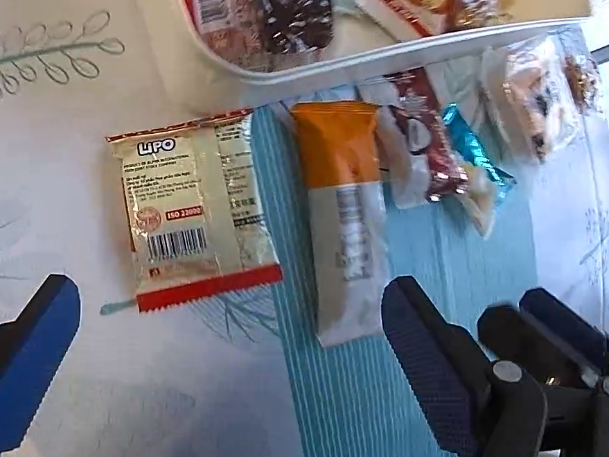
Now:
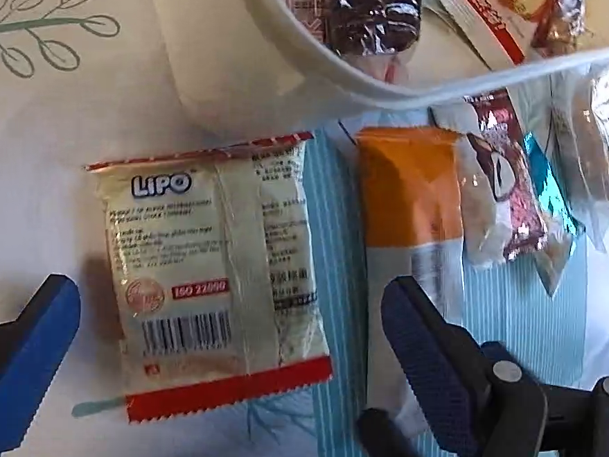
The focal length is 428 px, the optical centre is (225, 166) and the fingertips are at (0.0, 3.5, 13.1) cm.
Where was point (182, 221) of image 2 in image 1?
[170, 169]
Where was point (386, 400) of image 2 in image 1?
[331, 308]
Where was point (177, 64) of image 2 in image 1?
[163, 69]
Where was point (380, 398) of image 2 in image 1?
[327, 307]
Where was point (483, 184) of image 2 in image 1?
[400, 142]
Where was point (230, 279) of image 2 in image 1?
[203, 206]
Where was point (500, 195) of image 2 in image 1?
[416, 150]
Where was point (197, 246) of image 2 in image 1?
[181, 184]
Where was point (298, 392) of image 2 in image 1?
[257, 288]
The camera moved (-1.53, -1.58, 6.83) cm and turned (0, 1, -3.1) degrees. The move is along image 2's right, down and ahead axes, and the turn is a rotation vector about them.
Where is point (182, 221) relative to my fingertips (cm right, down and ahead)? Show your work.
Same point in image 1: (170, 169)
Lens distortion: small
Without the rotation = (170, 169) rotated by (0, -1, 3.1) degrees = (162, 166)
Disparity in y = 166 − 221 = -55 px
Pixels from centre = 166 − 166 = 0 px
Depth = (focal length × move down − pixels from centre × move ahead) ÷ disparity = (428 × (-1.58) − 0 × 6.83) ÷ (-55) = (-676.24 − 0) ÷ (-55) = -676.24 ÷ (-55) = 12.3 cm
Right of the camera = (x − centre x) × depth ÷ focal length = (182 − 225) × 12.3 ÷ 428 = -1.2 cm
Down from the camera = (y − centre y) × depth ÷ focal length = (221 − 166) × 12.3 ÷ 428 = 1.6 cm
From the fingertips = (right, down, depth) − fingertips = (-1.2, 1.6, 12.3) − (0.0, 3.5, 13.1) = (-1.2, -1.9, -0.8) cm
Between the fingers? no
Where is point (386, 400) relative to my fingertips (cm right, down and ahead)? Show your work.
Same point in image 1: (331, 308)
Lens distortion: too large to triangulate
Depth by eye ≈ 13.8 cm
Right of the camera ≈ 6.2 cm
Down from the camera ≈ 9.0 cm
From the fingertips = (right, down, depth) − fingertips = (6.2, 9.0, 13.8) − (0.0, 3.5, 13.1) = (6.2, 5.5, 0.7) cm
Between the fingers? no
